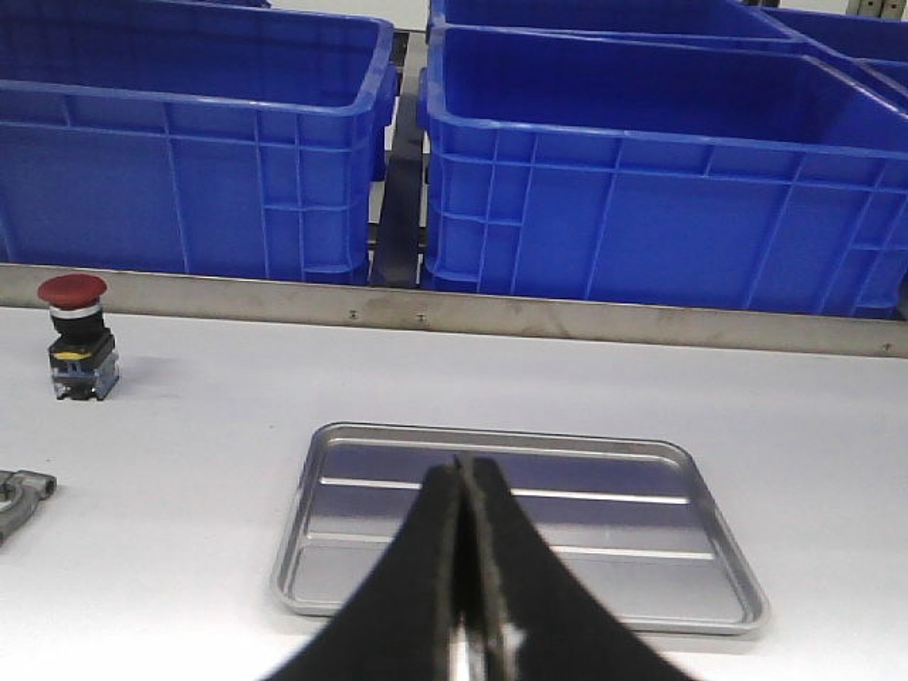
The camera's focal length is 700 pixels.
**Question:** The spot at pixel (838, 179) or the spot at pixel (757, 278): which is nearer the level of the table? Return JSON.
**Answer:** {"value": "spot at pixel (757, 278)"}

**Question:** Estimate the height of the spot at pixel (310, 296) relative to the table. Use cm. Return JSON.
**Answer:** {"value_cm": 2.4}

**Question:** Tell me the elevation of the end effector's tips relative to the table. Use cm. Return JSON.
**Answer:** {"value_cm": 19.0}

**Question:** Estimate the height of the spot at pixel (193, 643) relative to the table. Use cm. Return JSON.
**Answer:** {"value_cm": 0.0}

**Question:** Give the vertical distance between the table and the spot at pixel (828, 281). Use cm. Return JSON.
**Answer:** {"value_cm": 6.4}

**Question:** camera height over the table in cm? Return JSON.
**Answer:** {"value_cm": 27.0}

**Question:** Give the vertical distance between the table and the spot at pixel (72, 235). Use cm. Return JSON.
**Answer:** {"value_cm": 6.0}

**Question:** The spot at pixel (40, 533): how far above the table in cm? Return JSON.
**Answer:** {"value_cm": 0.0}

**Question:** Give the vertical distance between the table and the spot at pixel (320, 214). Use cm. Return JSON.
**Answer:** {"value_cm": 9.5}

